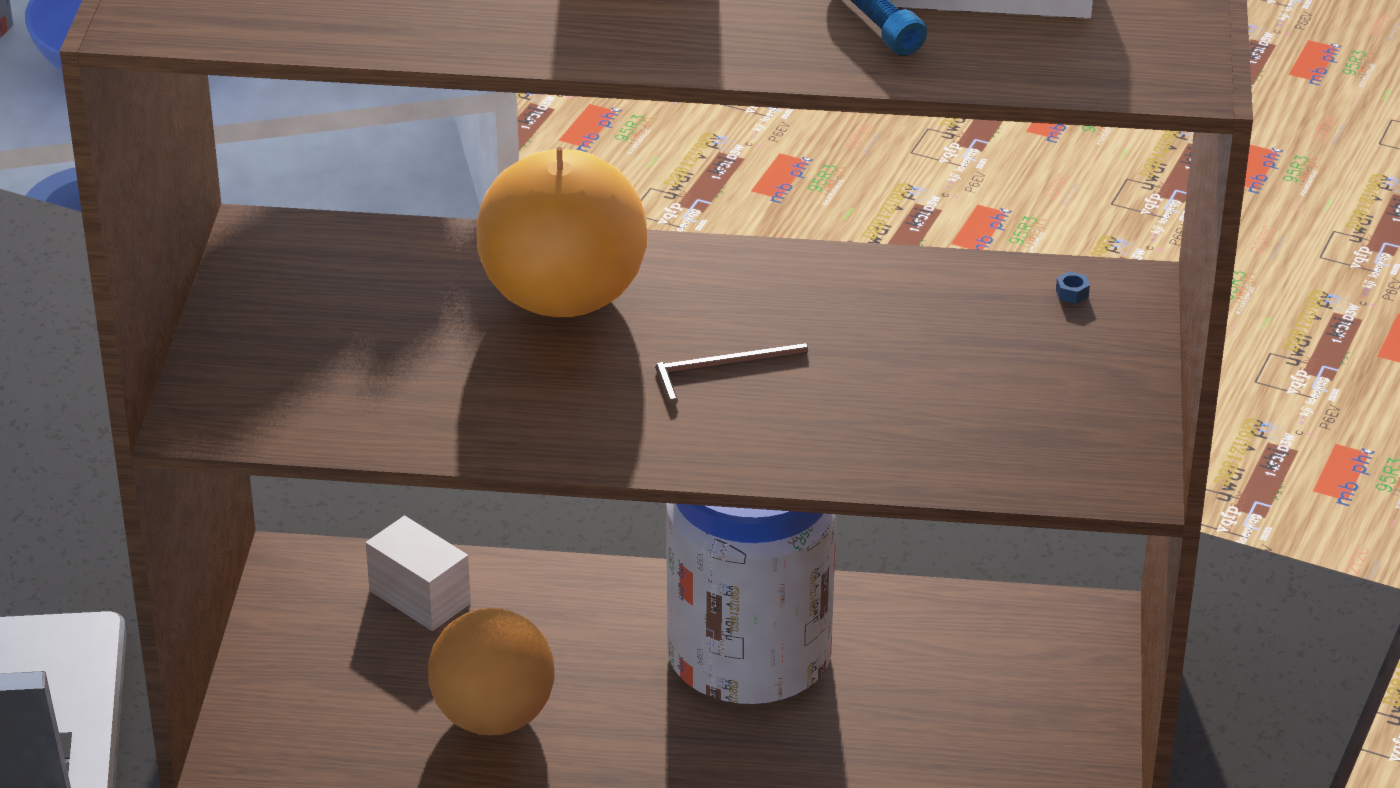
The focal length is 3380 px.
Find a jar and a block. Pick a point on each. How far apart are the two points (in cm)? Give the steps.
Jar: at (749, 600), depth: about 148.8 cm
Block: at (418, 573), depth: about 155.9 cm
Difference across the image: about 15.2 cm
Depth difference = 155.9 - 148.8 = 7.1 cm
Straight-line distance = sqrt(difference across the image^2 + depth difference^2) = sqrt(15.2^2 + 7.1^2) = 16.8 cm
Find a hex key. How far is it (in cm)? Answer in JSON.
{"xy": [718, 362], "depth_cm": 141.4}
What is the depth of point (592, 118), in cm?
347.5
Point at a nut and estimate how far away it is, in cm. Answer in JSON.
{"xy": [1072, 287], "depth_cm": 146.0}
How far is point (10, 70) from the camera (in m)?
2.53
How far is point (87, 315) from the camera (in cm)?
177.2
